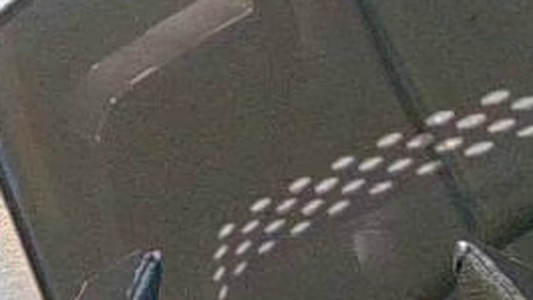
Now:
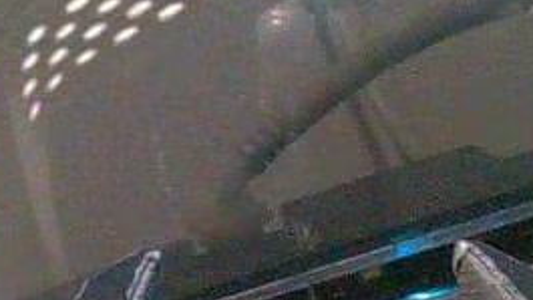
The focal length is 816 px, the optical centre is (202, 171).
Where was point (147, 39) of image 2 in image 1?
[319, 230]
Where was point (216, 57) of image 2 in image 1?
[379, 244]
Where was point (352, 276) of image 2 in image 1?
out of view
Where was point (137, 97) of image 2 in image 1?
[312, 279]
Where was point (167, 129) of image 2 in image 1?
out of view
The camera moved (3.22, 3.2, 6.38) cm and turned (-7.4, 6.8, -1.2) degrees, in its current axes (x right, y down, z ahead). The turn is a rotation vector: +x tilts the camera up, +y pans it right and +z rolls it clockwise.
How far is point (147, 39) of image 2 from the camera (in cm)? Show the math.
Same point in image 1: (319, 230)
Lens distortion: small
Corrected for the turn = (319, 230) rotated by (7.4, -6.8, 1.2) degrees = (221, 126)
Shift in y = 126 - 39 = 87 px
Pixels from centre = 126 - 171 = -45 px
Depth = (focal length * move down - pixels from centre * move ahead) / shift = (816 * 3.2 - (-45) * 6.38) / 87 = (2611.2 - (-287.1)) / 87 = 2898.3 / 87 = 33.3 cm
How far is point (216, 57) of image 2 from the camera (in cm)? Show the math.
Same point in image 1: (379, 244)
Lens distortion: small
Corrected for the turn = (379, 244) rotated by (7.4, -6.8, 1.2) degrees = (279, 141)
Shift in y = 141 - 57 = 84 px
Pixels from centre = 141 - 171 = -30 px
Depth = (focal length * move down - pixels from centre * move ahead) / shift = (816 * 3.2 - (-30) * 6.38) / 84 = (2611.2 - (-191.4)) / 84 = 2802.6 / 84 = 33.4 cm
